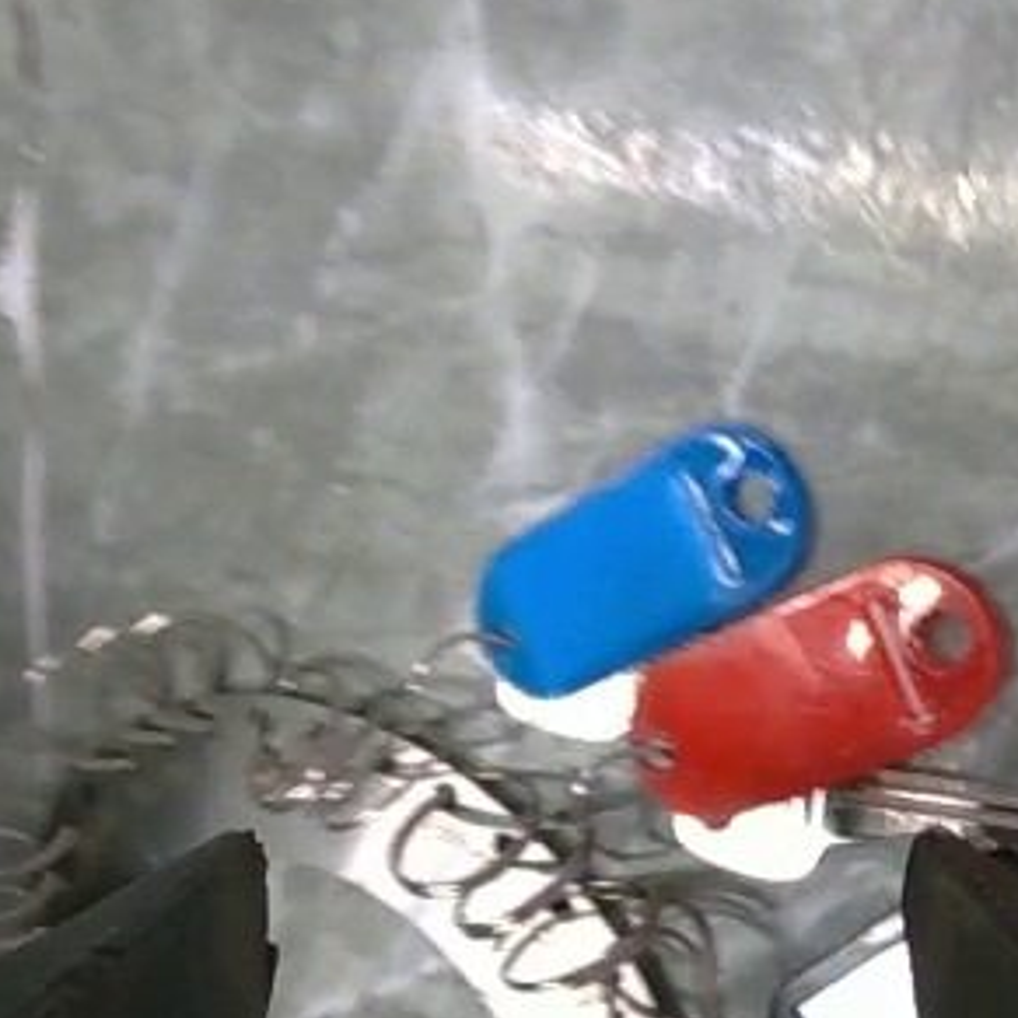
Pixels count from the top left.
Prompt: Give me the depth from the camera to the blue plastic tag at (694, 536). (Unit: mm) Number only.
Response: 161

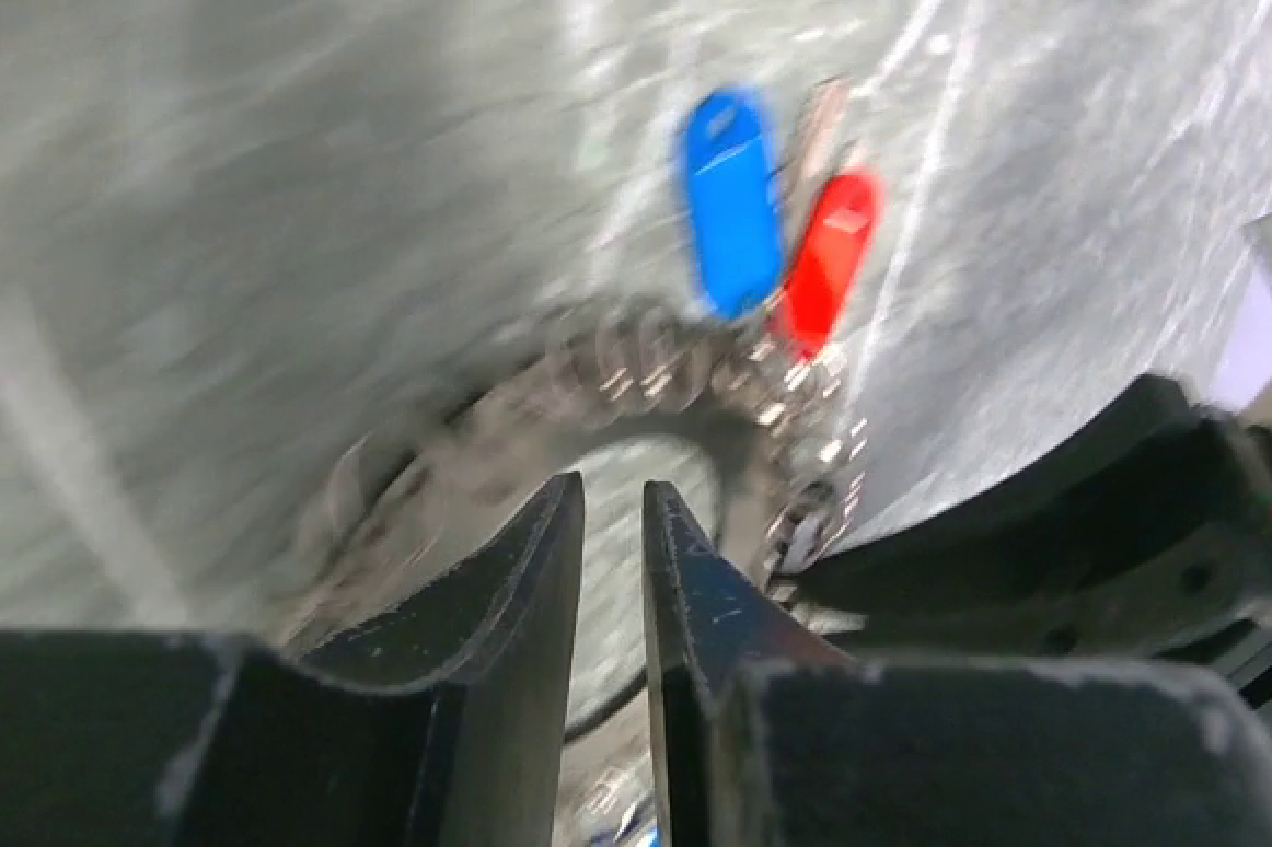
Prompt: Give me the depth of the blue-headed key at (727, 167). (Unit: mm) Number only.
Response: 172

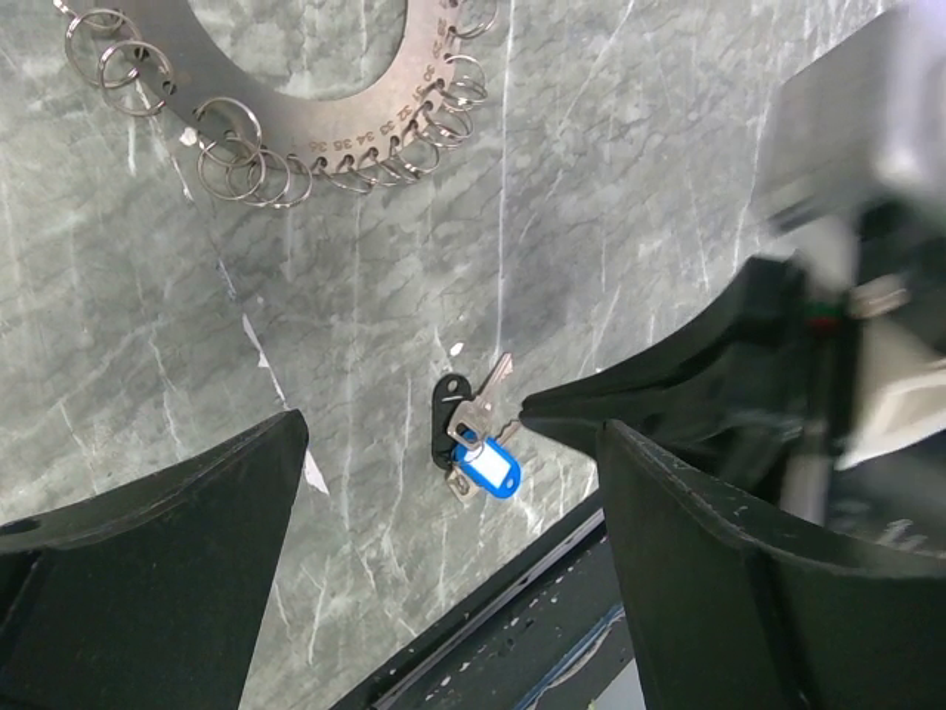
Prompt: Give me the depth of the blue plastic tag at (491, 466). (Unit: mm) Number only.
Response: 300

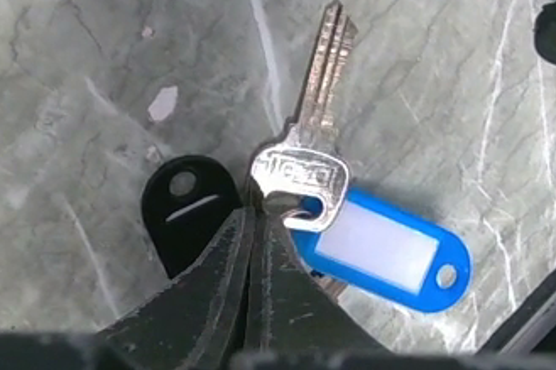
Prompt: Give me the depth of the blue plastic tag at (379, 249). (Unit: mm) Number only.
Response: 167

